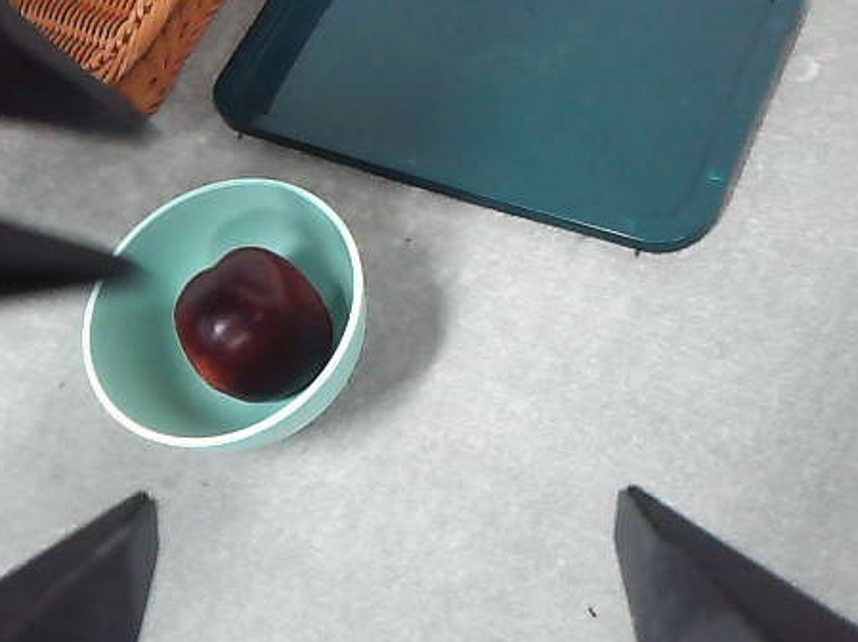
1. To get the plum at 255,323 over to the tray at 526,64, would it have to go right or left in the image?
Options: right | left
right
2. Which direction, right or left, would a robot push the tray at 526,64 to get it to the bowl at 142,369?
Options: left | right
left
3. To bring the plum at 255,323 over to the tray at 526,64, does the robot need to move it down or up in the image?
Options: down | up
up
4. Would the gripper's fingertips stop short of the plum at 255,323 on a forward move of 10 centimetres?
Options: Yes | No
Yes
5. Would a 10 centimetres advance of the gripper push its fingertips past the spot where they're even with the tray at 526,64?
Options: No | Yes
No
